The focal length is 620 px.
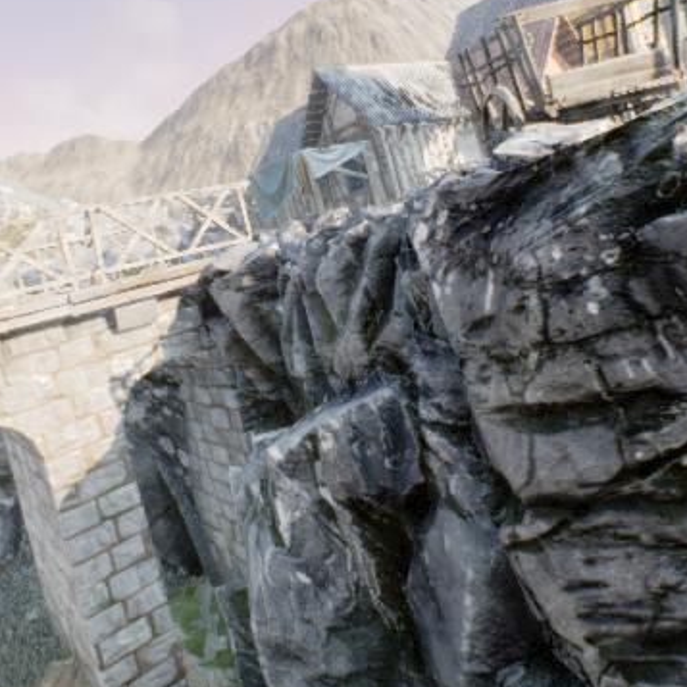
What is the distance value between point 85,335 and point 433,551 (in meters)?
5.73

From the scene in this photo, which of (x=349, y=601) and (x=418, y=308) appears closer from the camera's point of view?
(x=418, y=308)

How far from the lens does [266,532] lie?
786 cm

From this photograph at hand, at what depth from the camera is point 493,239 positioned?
5014 millimetres

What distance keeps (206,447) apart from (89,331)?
152 inches

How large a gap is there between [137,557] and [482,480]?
19.5ft

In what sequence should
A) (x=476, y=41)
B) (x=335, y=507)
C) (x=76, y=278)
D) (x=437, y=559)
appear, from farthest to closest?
1. (x=476, y=41)
2. (x=76, y=278)
3. (x=335, y=507)
4. (x=437, y=559)

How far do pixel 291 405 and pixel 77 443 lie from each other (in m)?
3.09

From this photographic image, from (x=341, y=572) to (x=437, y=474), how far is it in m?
1.90

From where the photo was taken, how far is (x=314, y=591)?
7323 millimetres

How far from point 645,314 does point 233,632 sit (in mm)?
8031

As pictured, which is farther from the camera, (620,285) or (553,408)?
(553,408)

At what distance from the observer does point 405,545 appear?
22.3 ft

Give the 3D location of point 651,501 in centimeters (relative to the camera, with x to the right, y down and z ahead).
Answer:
(215, 106, 471)

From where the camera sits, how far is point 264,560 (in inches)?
301

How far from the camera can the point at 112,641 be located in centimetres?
925

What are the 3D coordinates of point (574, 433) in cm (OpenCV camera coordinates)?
(168, 62, 481)

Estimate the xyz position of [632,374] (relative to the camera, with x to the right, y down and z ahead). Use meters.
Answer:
(1.98, 0.17, 4.47)

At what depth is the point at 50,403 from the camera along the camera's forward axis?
864 cm

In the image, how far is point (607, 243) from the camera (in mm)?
4379

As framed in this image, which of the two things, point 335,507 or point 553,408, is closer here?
point 553,408

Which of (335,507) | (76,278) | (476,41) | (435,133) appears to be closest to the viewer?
(335,507)

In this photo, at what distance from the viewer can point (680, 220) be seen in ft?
12.9
